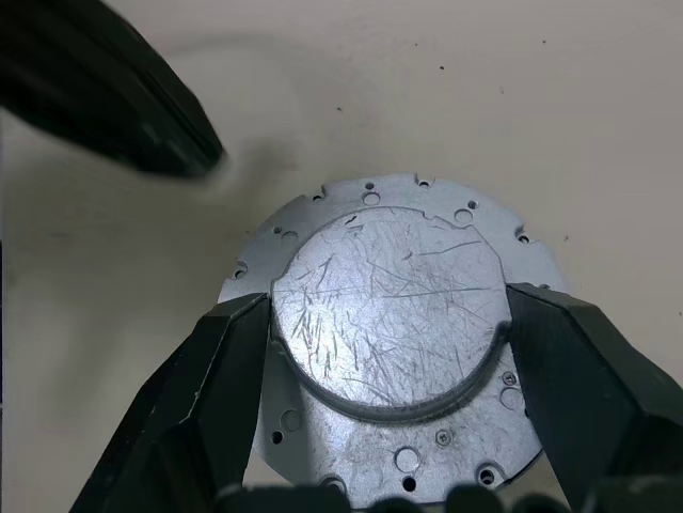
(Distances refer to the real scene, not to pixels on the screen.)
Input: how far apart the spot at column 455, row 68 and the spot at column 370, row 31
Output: Approximately 46 mm
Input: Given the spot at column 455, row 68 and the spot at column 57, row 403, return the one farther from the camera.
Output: The spot at column 455, row 68
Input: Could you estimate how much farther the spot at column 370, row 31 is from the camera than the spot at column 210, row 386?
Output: Approximately 134 mm
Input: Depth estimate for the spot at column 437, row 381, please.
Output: Approximately 89 mm
